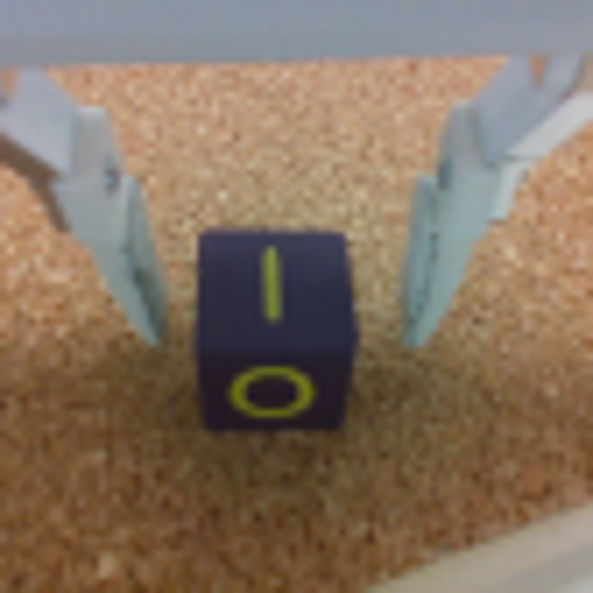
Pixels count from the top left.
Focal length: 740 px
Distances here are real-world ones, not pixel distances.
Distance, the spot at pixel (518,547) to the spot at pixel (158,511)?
approx 83 mm
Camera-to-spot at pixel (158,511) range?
168 mm or so.
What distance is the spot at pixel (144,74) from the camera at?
I'd say 263 mm.
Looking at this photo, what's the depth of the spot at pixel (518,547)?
Roughly 172 mm from the viewpoint.
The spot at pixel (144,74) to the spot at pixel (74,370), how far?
Roughly 123 mm.
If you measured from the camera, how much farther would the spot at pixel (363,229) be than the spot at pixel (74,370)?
That's about 35 mm.
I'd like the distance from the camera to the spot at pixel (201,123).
Roughly 248 mm.
